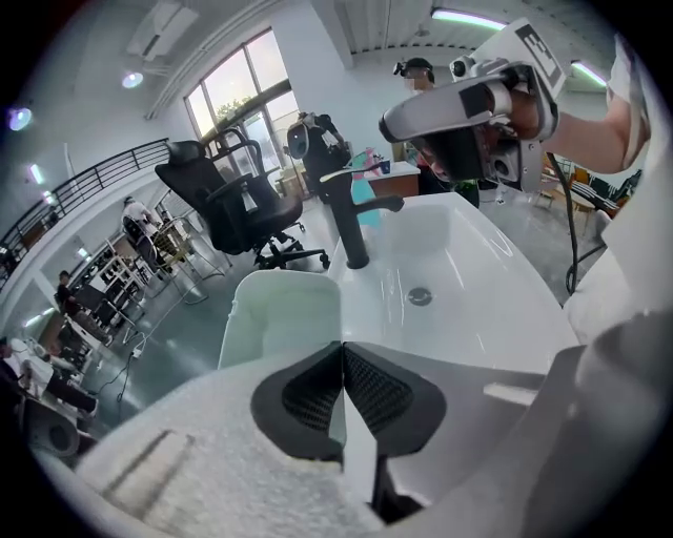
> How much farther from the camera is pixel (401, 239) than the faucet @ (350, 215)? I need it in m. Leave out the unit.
0.227
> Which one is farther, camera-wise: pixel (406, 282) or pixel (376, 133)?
pixel (376, 133)
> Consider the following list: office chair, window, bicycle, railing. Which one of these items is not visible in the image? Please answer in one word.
Bicycle
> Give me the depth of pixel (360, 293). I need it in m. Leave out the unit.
0.267
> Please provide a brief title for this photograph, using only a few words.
Robotic Gripper Before a White Sink
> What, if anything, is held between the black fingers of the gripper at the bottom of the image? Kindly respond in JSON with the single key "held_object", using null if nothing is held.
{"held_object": null}
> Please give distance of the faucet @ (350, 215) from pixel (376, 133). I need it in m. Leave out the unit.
3.553
